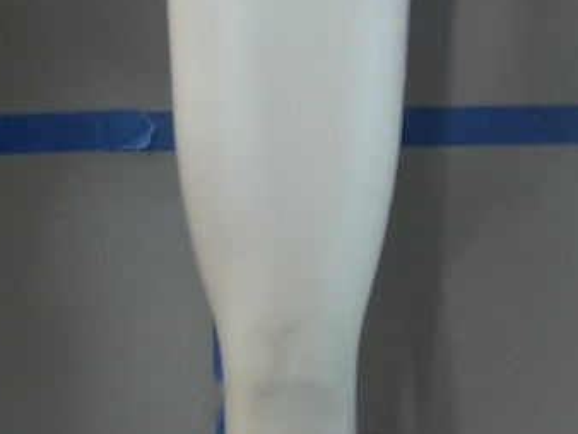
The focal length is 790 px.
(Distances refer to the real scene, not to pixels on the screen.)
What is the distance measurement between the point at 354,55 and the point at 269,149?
0.020 meters

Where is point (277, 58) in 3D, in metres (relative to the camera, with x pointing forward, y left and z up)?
(0.125, 0.002, 0.025)

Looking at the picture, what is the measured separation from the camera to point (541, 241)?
21.3 cm

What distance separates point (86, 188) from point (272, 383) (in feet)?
0.275

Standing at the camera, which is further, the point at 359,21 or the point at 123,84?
the point at 123,84

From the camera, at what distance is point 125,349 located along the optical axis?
210 mm

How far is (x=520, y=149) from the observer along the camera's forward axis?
20.4cm

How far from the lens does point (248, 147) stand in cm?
12.9

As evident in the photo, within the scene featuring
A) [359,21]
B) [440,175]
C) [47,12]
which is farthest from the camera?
[440,175]

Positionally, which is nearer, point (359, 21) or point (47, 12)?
point (359, 21)

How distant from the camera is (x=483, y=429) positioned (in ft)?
0.757

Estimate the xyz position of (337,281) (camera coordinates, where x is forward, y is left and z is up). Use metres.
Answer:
(0.136, -0.008, -0.011)

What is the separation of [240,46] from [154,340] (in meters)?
0.108

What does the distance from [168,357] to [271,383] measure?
0.083 metres

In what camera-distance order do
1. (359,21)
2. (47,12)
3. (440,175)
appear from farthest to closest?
(440,175), (47,12), (359,21)

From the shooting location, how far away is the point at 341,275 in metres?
0.137

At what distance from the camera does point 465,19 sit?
19.2 centimetres

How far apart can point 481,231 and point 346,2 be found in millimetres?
101

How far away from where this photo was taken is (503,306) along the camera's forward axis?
218 millimetres

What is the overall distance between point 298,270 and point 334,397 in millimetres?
23

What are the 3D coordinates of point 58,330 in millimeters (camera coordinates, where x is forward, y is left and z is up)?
(206, 61, -30)

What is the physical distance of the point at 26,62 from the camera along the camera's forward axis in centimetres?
18.3

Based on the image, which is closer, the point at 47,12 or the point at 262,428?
the point at 262,428
